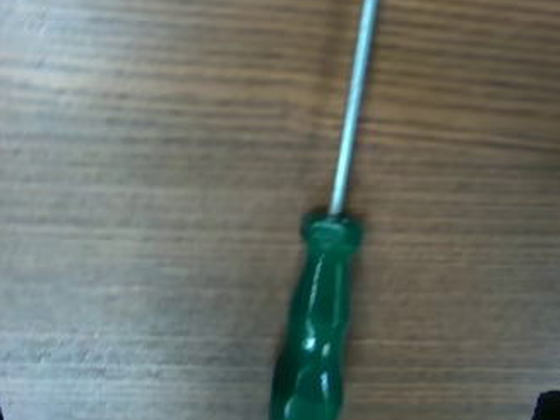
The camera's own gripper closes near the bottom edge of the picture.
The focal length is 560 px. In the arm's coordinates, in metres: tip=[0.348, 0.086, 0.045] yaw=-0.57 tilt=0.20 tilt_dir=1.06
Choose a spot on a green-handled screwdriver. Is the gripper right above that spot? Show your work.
Green-handled screwdriver: pixel (307, 388)
Spot straight below the gripper: (271, 291)
Offset right in the image ≈ 0.009 m
Offset up in the image ≈ -0.019 m
Image right, in the arm's axes = (cos(yaw), sin(yaw)) = (cos(-0.57), sin(-0.57)) = (0.842, -0.540)
Image up, in the arm's axes = (-sin(yaw), cos(yaw)) = (0.540, 0.842)
Move = offset right · image right + offset up · image up = 0.009 · (0.842, -0.540) + (-0.019) · (0.540, 0.842) = (-0.003, -0.021) m
Target = tip + move = (0.348, 0.086) + (-0.003, -0.021) = (0.345, 0.065) m
Distance to move = √((-0.003)² + (-0.021)²) = 0.021 m
Lined up (within 0.02 m)? 0.021 ≥ 0.02, so no
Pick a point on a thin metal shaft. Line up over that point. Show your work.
Thin metal shaft: pixel (367, 21)
Spot straight below the gripper: (271, 291)
Offset right in the image ≈ 0.022 m
Offset up in the image ≈ 0.069 m
Image right, in the arm's axes = (cos(yaw), sin(yaw)) = (cos(-0.57), sin(-0.57)) = (0.842, -0.540)
Image up, in the arm's axes = (-sin(yaw), cos(yaw)) = (0.540, 0.842)
Move = offset right · image right + offset up · image up = 0.022 · (0.842, -0.540) + 0.069 · (0.540, 0.842) = (0.056, 0.046) m
Target = tip + move = (0.348, 0.086) + (0.056, 0.046) = (0.404, 0.132) m
Distance to move = √(0.056² + 0.046²) = 0.072 m
Lined up before the move (within 0.02 m)? 0.072 ≥ 0.02, so no
